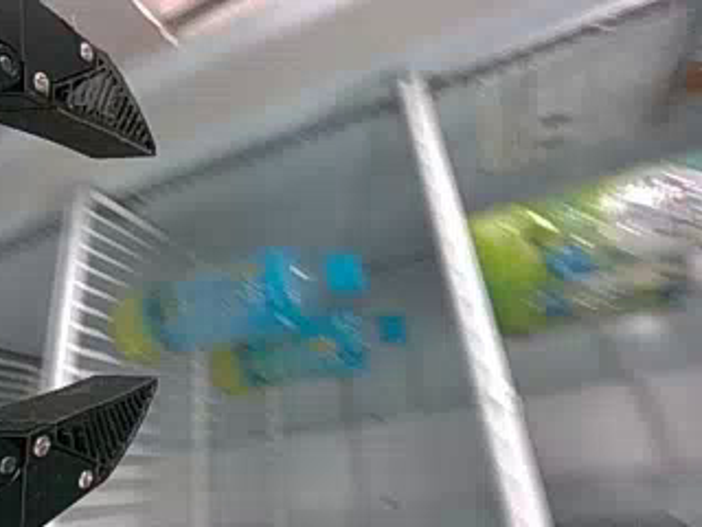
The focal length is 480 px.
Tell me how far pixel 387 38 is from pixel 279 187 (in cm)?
18.1

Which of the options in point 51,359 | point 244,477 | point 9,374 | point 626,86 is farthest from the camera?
point 9,374

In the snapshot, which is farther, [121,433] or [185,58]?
[185,58]

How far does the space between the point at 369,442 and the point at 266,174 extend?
1.122ft

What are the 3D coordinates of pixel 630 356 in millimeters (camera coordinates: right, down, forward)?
(297, 100, 529)

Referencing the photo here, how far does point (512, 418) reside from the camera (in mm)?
228

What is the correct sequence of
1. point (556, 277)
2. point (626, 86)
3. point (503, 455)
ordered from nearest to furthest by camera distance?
1. point (503, 455)
2. point (556, 277)
3. point (626, 86)

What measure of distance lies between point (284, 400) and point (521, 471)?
1.522 feet

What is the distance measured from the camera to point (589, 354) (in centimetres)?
54.1

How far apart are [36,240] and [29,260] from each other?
52 millimetres

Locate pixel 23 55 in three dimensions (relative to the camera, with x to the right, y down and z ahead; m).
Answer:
(-0.082, -0.052, 0.113)

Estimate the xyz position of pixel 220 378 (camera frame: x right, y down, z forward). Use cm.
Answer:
(-13.7, 12.0, 48.9)

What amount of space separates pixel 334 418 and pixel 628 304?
36.4 centimetres

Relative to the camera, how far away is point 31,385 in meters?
0.804

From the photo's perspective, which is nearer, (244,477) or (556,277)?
(556,277)

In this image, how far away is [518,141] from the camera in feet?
1.431

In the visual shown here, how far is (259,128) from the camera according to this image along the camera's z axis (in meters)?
0.375

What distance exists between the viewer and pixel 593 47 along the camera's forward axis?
349 mm

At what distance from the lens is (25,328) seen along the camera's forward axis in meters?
0.689

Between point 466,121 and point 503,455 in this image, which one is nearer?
point 503,455

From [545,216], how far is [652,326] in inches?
13.68

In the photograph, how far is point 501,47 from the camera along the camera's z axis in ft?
1.093

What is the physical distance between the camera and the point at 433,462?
1.785 ft
